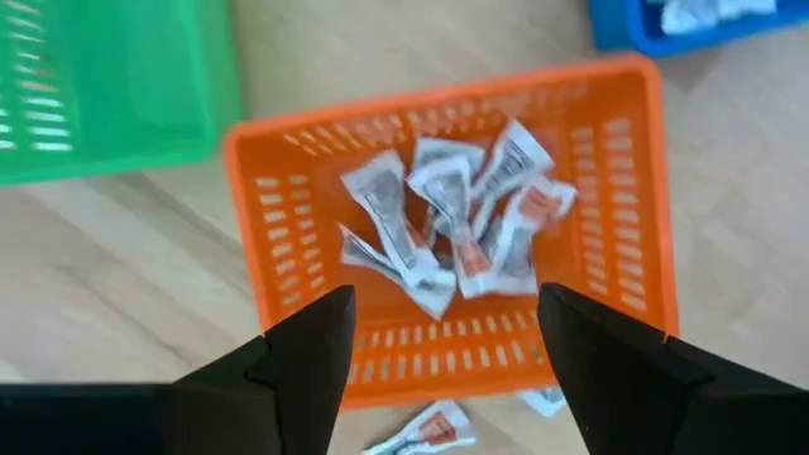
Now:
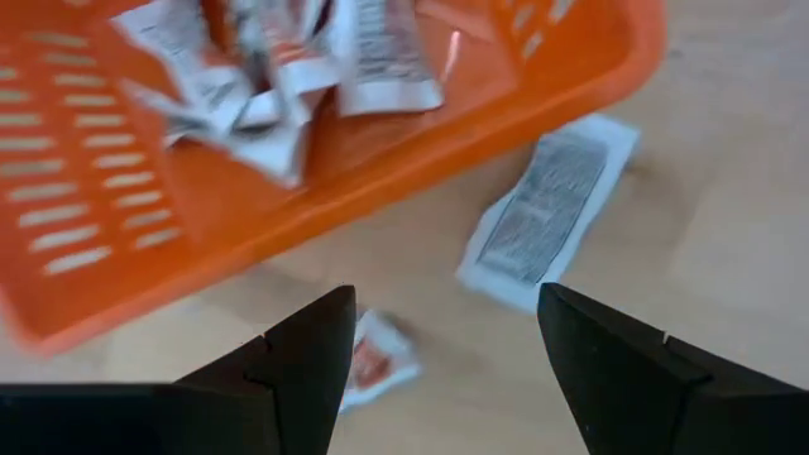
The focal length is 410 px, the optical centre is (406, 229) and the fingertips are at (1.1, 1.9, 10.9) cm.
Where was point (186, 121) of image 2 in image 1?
[373, 259]
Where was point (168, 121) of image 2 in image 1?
[352, 247]
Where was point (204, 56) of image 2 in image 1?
[408, 234]
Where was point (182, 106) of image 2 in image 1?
[378, 253]
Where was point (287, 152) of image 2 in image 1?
[445, 305]
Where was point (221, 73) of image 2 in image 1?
[423, 252]
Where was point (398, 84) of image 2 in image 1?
[518, 280]
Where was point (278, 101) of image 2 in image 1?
[451, 277]
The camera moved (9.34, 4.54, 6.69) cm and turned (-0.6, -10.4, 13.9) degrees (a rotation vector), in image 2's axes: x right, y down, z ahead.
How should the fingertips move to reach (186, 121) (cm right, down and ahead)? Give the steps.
In image 1: (373, 259)
Lens distortion: small
With the camera's turn undone = (373, 259) rotated by (0.6, 10.4, -13.9) degrees = (455, 253)
Disparity in x = 455 - 186 = 269 px
Pixels from centre = 455 - 406 = 49 px
Depth = (focal length * move right - pixels from centre * move ahead) / disparity = (410 * 9.34 - 49 * 6.69) / 269 = (3829.4 - 327.81) / 269 = 3501.59 / 269 = 13.0 cm
Right of the camera = (x - centre x) * depth / focal length = (186 - 406) * 13.0 / 410 = -7.0 cm
Down from the camera = (y - centre y) * depth / focal length = (121 - 229) * 13.0 / 410 = -3.4 cm
From the fingertips = (right, down, depth) - fingertips = (-7.0, -3.4, 13.0) - (1.1, 1.9, 10.9) = (-8.1, -5.3, 2.1) cm
Would closing now pinch that exact spot? no
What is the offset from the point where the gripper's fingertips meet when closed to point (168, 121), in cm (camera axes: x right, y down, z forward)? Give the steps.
In image 1: (352, 247)
Lens distortion: small
With the camera's turn undone = (352, 247) rotated by (0.6, 10.4, -13.9) degrees = (431, 246)
Disparity in x = 431 - 168 = 263 px
Pixels from centre = 431 - 406 = 25 px
Depth = (focal length * move right - pixels from centre * move ahead) / disparity = (410 * 9.34 - 25 * 6.69) / 263 = (3829.4 - 167.25) / 263 = 3662.15 / 263 = 13.9 cm
Right of the camera = (x - centre x) * depth / focal length = (168 - 406) * 13.9 / 410 = -8.1 cm
Down from the camera = (y - centre y) * depth / focal length = (121 - 229) * 13.9 / 410 = -3.7 cm
From the fingertips = (right, down, depth) - fingertips = (-8.1, -3.7, 13.9) - (1.1, 1.9, 10.9) = (-9.2, -5.6, 3.0) cm
Would closing now pinch that exact spot? no
